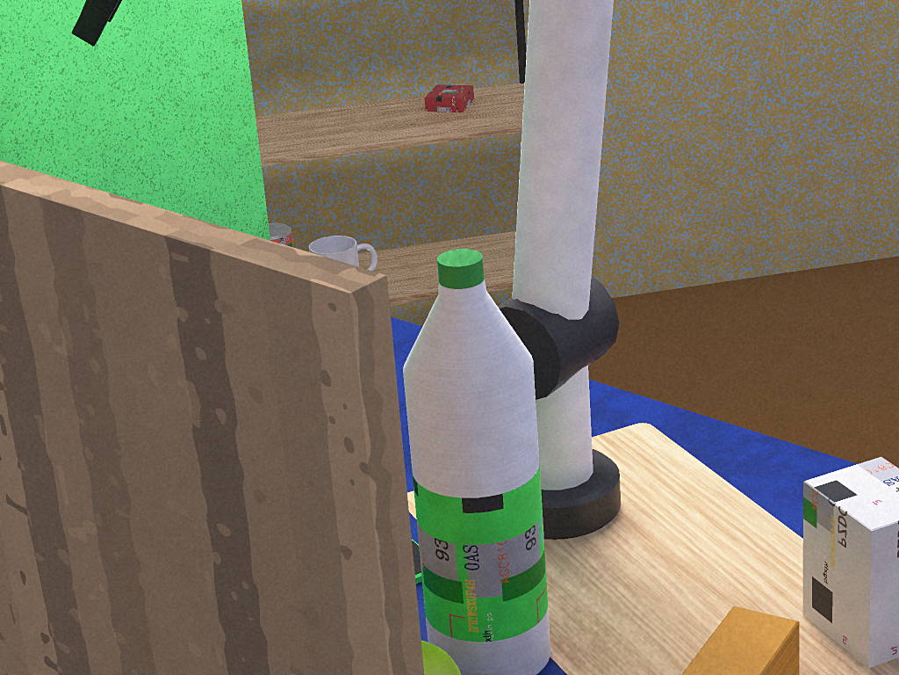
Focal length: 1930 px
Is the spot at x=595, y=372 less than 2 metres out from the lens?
no
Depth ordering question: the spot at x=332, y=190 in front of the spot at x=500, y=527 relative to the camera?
no
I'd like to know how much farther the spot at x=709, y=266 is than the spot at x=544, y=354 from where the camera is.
2.53 metres
